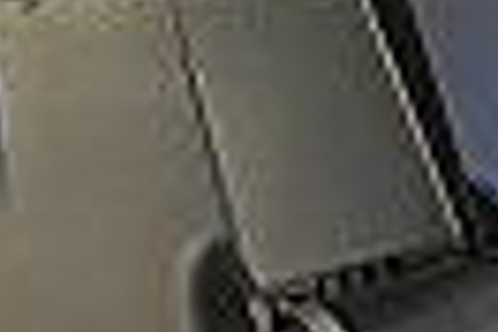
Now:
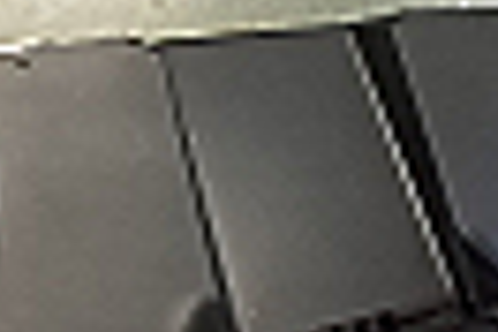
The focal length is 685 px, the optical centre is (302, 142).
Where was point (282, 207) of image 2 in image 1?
[290, 151]
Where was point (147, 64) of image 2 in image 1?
[154, 6]
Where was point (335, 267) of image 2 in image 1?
[343, 210]
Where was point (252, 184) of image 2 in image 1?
[260, 128]
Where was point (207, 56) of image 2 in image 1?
[215, 2]
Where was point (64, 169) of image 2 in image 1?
[72, 109]
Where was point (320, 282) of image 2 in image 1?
[328, 225]
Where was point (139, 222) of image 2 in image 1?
[148, 162]
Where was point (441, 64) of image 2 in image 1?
[450, 8]
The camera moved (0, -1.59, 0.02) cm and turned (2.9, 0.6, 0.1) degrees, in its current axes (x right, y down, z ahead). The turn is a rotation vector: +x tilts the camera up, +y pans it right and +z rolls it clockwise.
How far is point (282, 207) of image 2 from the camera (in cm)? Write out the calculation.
Same point in image 1: (290, 151)
Lens distortion: small
With the camera's turn undone = (290, 151) rotated by (-2.9, -0.6, -0.1) degrees = (283, 186)
Disparity in y = 186 - 207 = -21 px
Pixels from centre = 186 - 142 = 44 px
Depth = (focal length * move down - pixels from centre * move ahead) / disparity = (685 * (-1.59) - 44 * 0.02) / (-21) = (-1089.15 - 0.88) / (-21) = -1090.03 / (-21) = 51.9 cm
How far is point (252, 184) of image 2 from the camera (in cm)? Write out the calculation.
Same point in image 1: (260, 128)
Lens distortion: small
With the camera's turn undone = (260, 128) rotated by (-2.9, -0.6, -0.1) degrees = (253, 163)
Disparity in y = 163 - 184 = -21 px
Pixels from centre = 163 - 142 = 21 px
Depth = (focal length * move down - pixels from centre * move ahead) / disparity = (685 * (-1.59) - 21 * 0.02) / (-21) = (-1089.15 - 0.42) / (-21) = -1089.57 / (-21) = 51.9 cm
